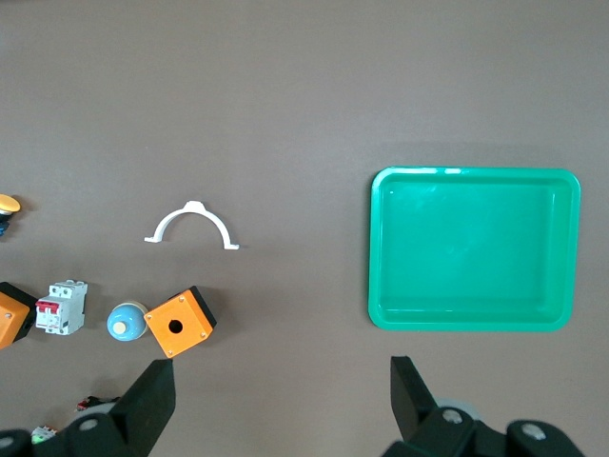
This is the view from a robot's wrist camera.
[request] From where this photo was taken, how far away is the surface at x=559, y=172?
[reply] Depth: 571 millimetres.
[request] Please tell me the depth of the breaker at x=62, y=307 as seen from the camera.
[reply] Depth: 558 millimetres.
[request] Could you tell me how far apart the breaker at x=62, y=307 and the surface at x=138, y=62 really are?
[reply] Just about 401 millimetres.
